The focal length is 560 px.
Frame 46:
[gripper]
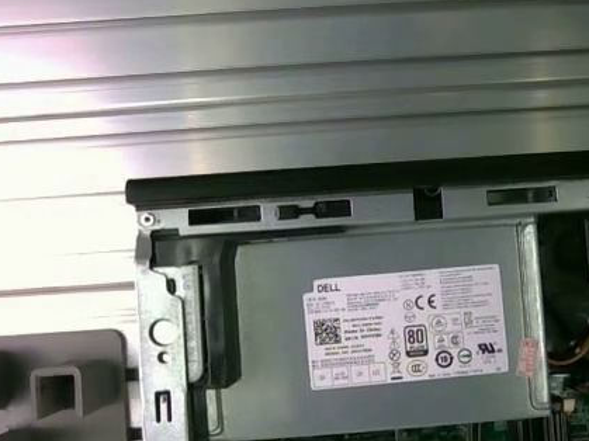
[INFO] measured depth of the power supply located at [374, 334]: 21 cm
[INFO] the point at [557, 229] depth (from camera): 35 cm
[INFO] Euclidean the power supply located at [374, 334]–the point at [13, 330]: 28 cm
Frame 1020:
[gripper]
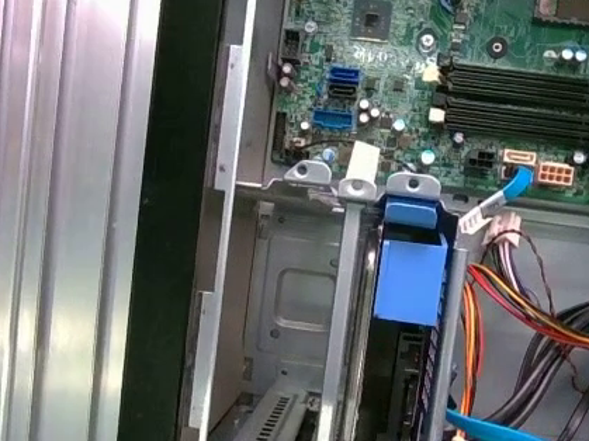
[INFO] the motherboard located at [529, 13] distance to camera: 31 cm
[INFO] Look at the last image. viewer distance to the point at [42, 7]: 37 cm
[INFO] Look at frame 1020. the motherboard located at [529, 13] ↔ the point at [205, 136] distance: 23 cm
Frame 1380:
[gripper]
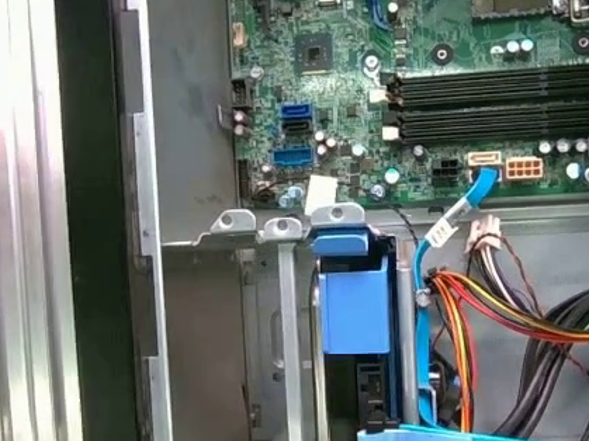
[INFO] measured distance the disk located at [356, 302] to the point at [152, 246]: 7 cm
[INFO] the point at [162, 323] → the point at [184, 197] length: 10 cm
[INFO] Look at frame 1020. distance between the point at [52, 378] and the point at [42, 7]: 23 cm
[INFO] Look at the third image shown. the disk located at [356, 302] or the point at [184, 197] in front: the disk located at [356, 302]
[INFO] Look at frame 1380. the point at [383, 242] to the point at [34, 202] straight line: 28 cm
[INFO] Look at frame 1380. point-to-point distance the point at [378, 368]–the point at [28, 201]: 29 cm
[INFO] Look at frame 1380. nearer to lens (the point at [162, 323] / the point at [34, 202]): the point at [162, 323]
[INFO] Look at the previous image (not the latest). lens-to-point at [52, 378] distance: 37 cm
